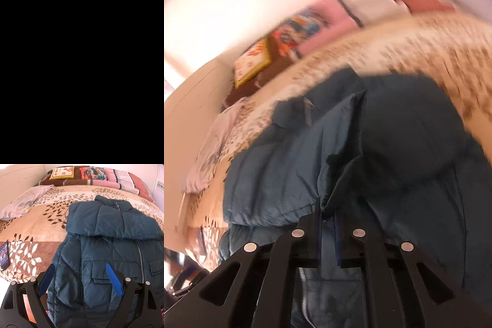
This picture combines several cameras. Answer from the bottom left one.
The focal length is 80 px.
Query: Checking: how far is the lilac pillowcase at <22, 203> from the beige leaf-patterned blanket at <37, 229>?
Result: 38.0 cm
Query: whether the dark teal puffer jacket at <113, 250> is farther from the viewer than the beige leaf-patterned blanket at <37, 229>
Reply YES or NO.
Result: NO
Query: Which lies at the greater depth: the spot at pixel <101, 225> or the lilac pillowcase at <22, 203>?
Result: The lilac pillowcase at <22, 203>
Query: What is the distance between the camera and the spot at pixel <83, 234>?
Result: 23.0 cm
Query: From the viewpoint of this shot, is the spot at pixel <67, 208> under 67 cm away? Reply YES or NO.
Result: YES
